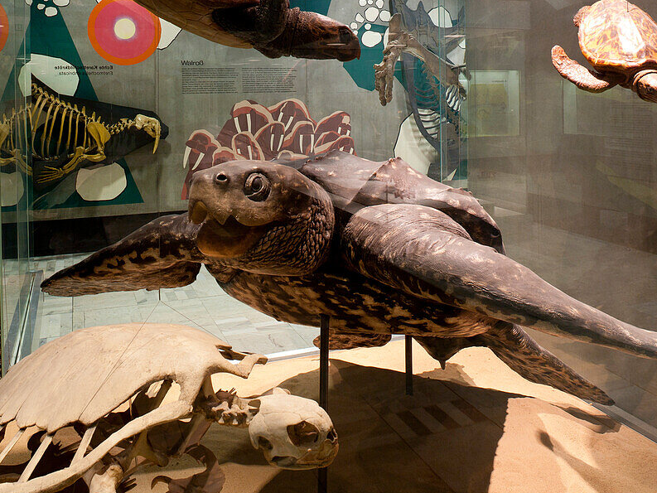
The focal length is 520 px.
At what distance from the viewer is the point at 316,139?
145 centimetres

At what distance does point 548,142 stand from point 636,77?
28 centimetres

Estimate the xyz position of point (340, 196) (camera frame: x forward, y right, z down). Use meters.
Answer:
(1.30, 0.03, -0.12)

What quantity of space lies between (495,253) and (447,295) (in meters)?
0.13

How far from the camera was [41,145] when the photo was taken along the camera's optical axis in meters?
1.62

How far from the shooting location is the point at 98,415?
3.21 ft

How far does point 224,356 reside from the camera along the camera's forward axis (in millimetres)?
1260

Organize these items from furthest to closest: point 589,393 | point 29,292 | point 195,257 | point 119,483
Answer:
point 29,292, point 589,393, point 195,257, point 119,483

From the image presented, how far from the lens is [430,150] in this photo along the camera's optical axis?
5.34 feet

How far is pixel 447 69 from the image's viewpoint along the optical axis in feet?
5.68

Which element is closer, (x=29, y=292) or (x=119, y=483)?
(x=119, y=483)

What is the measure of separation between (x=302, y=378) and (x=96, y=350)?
41.0 inches

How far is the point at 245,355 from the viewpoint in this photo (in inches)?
51.7

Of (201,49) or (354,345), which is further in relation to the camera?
(354,345)

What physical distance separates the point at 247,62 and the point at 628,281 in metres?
1.33

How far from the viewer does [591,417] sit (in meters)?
1.81

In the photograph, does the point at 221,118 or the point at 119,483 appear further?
the point at 221,118

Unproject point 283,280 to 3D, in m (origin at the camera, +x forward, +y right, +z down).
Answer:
(1.36, -0.12, 0.09)

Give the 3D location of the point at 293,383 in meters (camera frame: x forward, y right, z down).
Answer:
(2.00, -0.14, 0.53)

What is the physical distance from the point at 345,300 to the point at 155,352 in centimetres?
50

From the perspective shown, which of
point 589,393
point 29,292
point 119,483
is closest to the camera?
point 119,483

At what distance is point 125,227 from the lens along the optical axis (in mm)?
1511

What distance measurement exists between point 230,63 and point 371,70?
1.26 ft
